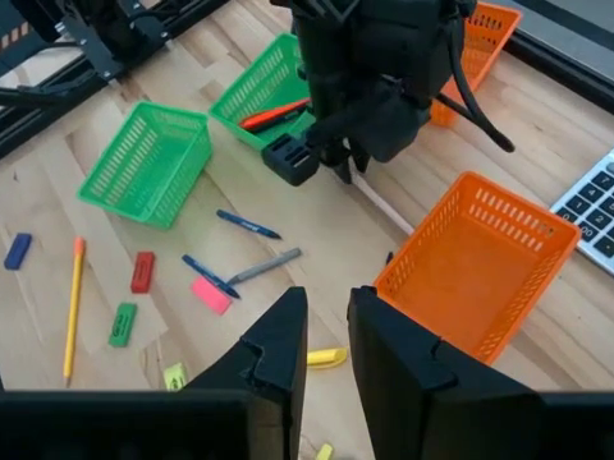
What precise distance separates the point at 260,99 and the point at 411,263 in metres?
0.302

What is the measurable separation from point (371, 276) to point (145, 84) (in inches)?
18.21

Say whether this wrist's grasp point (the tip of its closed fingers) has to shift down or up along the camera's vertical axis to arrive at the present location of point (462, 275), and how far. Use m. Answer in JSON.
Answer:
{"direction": "down", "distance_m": 0.026}

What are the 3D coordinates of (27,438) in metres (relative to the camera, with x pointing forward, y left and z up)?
(0.034, 0.024, -0.018)

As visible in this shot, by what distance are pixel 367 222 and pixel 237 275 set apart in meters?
0.156

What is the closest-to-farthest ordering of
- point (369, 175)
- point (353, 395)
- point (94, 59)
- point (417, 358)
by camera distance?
1. point (417, 358)
2. point (353, 395)
3. point (369, 175)
4. point (94, 59)

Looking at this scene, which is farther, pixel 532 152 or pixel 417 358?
pixel 532 152

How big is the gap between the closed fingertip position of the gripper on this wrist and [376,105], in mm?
273

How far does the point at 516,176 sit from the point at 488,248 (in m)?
0.094

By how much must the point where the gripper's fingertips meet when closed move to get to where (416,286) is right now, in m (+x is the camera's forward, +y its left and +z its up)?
(0.308, -0.102, -0.037)

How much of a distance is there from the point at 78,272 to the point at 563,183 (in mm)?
563

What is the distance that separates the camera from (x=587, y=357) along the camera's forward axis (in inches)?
14.48

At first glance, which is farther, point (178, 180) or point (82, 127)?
point (82, 127)

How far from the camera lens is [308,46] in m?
0.328

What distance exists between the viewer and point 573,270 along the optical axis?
400 millimetres

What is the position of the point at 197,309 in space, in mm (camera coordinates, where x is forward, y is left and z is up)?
(454, 121, -89)

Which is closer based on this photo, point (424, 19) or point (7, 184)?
point (424, 19)

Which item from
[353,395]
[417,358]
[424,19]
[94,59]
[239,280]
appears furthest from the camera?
[94,59]

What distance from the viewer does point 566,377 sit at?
364 millimetres

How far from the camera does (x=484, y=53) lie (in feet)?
1.727

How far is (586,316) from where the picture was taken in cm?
38.2

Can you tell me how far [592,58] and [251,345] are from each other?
1.772m

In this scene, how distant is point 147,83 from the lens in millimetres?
632

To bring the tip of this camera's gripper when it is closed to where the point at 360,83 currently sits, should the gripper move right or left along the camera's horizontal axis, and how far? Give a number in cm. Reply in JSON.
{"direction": "right", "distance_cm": 3.8}

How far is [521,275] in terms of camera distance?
0.404m

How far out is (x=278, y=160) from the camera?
405 mm

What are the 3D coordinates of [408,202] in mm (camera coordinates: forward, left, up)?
(465, -112, 30)
